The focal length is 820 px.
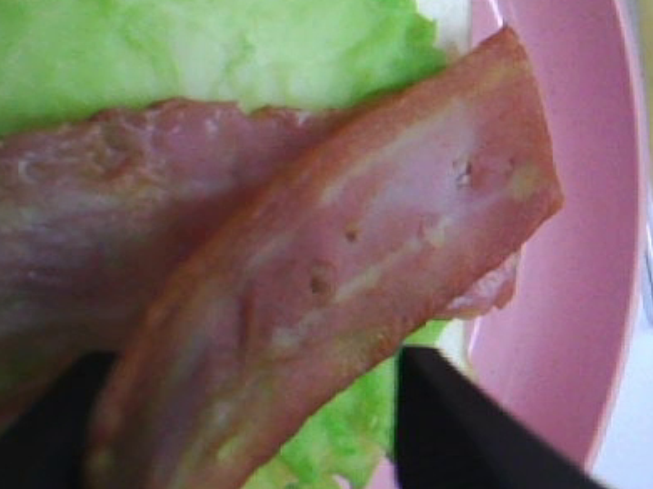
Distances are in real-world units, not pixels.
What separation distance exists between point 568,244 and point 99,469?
0.142 meters

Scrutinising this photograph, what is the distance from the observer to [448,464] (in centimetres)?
9.9

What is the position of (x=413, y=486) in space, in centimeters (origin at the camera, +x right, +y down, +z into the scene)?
(1.1, 3.2, 11.4)

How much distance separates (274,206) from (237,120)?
2.6 centimetres

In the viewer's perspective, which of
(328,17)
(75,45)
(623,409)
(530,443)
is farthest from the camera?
(623,409)

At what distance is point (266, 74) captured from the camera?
0.460 feet

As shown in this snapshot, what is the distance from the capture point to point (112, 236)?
0.118 meters

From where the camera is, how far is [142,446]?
3.94 inches

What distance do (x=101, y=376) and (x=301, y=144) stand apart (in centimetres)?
5.5

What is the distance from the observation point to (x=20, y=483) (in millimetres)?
81

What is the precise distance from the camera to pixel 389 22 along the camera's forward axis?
157mm

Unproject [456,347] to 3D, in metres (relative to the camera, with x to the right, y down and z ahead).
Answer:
(0.028, 0.022, 0.181)

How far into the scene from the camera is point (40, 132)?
0.370ft

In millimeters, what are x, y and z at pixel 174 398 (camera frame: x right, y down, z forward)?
(-19, 19, 102)

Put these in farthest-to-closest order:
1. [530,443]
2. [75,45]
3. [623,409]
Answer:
1. [623,409]
2. [75,45]
3. [530,443]

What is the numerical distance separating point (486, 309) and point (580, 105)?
6.1 centimetres

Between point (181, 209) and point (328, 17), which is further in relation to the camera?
point (328, 17)

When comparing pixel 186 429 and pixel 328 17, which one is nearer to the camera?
pixel 186 429

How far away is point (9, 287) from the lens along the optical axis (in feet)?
0.360

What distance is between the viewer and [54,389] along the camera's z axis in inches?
3.99

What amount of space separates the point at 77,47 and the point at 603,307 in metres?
0.142

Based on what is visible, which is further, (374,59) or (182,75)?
(374,59)

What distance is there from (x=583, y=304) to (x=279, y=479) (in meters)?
0.094
